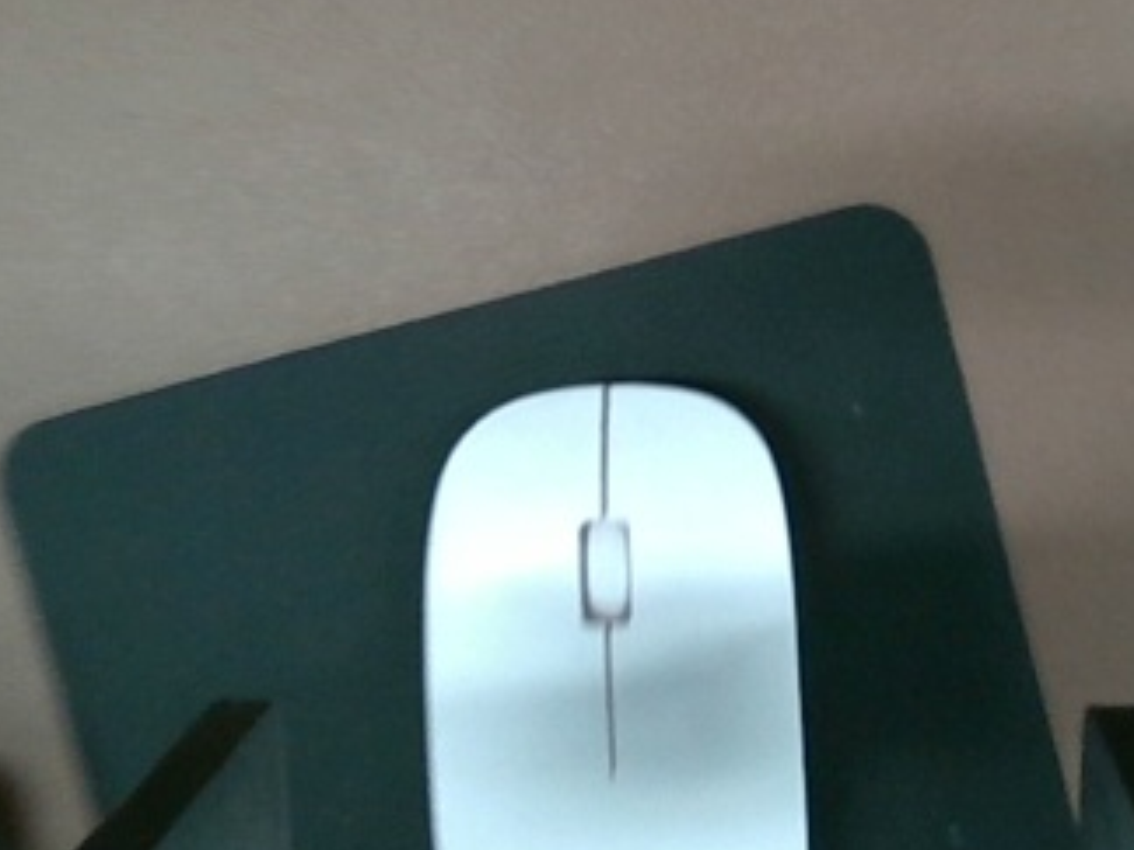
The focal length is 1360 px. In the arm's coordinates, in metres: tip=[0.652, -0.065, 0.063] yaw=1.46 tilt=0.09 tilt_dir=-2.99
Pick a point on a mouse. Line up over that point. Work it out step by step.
Mouse: pixel (610, 662)
Going straight down, the gripper lands at: (704, 682)
Offset right in the image: about -0.014 m
Offset up in the image: about 0.003 m
Image right, in the arm's axes = (cos(yaw), sin(yaw)) = (cos(1.46), sin(1.46)) = (0.111, 0.994)
Image up, in the arm's axes = (-sin(yaw), cos(yaw)) = (-0.994, 0.111)
Move = offset right * image right + offset up * image up = -0.014 * (0.111, 0.994) + 0.003 * (-0.994, 0.111) = (-0.005, -0.014) m
Target = tip + move = (0.652, -0.065) + (-0.005, -0.014) = (0.647, -0.079) m
Length of the move = sqrt((-0.005)^2 + (-0.014)^2) = 0.015 m
Already lined up (within 0.02 m)? 0.015 < 0.02, so yes
